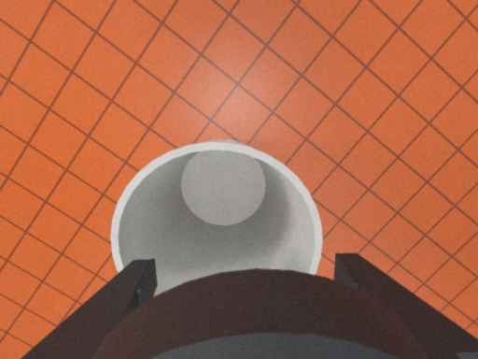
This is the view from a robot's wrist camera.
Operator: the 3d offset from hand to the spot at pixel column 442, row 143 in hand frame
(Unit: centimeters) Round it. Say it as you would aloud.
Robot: Right thirteen centimetres, up four centimetres, forward nine centimetres
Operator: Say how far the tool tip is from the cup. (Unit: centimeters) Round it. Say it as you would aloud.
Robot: Nine centimetres
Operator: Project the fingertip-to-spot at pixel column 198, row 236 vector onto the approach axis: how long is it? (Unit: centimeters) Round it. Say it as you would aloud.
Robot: Seven centimetres
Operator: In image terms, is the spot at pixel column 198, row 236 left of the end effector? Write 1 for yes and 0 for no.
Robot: 1
